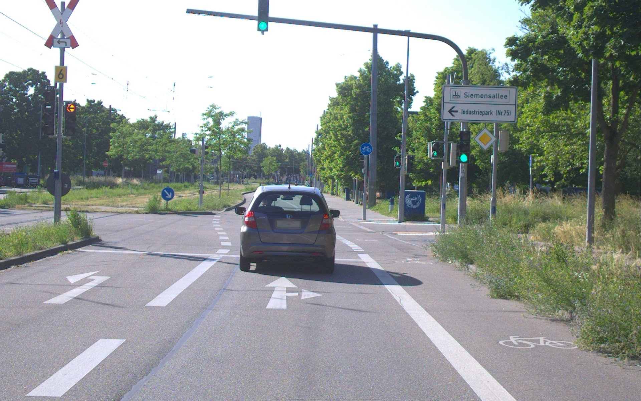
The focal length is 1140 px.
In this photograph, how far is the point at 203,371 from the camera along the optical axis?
372 inches

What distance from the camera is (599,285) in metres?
13.1

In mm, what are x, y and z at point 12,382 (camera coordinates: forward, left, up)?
(8623, 2307, -1395)

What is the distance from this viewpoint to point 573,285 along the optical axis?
1356 centimetres

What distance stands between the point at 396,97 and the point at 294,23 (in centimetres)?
5198

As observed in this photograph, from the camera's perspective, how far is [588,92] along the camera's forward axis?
1123 inches

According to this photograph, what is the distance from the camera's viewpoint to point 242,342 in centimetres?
1125

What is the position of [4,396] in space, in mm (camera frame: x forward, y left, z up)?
(8117, 2227, -1410)

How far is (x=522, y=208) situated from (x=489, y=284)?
29.9 meters

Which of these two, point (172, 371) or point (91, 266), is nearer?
point (172, 371)

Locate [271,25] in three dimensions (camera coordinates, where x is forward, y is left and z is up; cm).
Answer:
(2805, 115, 416)

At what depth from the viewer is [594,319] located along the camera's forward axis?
10.8m

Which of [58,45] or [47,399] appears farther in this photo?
[58,45]

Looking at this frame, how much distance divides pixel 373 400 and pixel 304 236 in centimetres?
1061

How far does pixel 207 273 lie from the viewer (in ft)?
63.1

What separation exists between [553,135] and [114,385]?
50.4 m

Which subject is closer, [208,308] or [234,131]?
[208,308]

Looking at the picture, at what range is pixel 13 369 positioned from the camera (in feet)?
30.6

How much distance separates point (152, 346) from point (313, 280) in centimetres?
800

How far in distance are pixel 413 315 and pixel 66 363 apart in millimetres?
5329

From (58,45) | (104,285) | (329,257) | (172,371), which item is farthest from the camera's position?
(58,45)

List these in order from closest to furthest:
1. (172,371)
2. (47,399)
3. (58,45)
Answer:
(47,399) → (172,371) → (58,45)

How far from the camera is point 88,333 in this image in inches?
454
